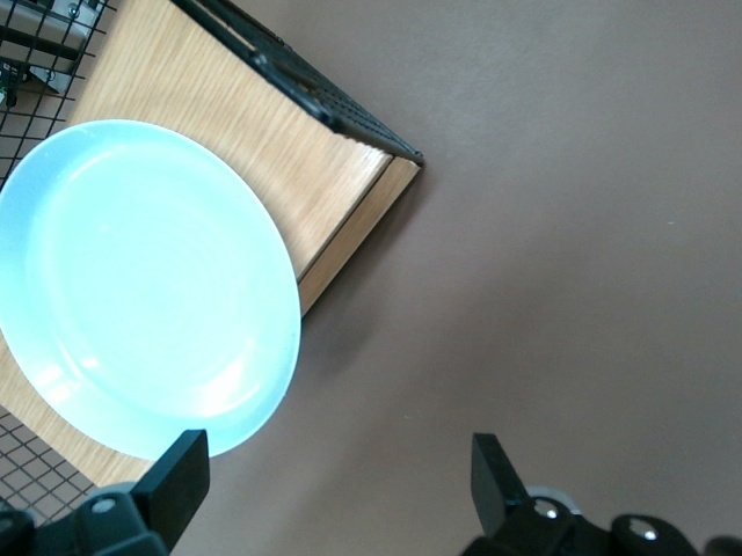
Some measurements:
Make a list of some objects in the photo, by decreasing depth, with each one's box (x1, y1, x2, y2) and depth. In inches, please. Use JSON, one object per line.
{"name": "black wire grid", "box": [0, 0, 116, 189], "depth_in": 16.5}
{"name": "light blue plate", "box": [0, 120, 300, 459], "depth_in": 9.9}
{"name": "wooden box", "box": [0, 0, 422, 484], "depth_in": 8.6}
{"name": "black mesh tray", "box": [172, 0, 423, 163], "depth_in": 4.9}

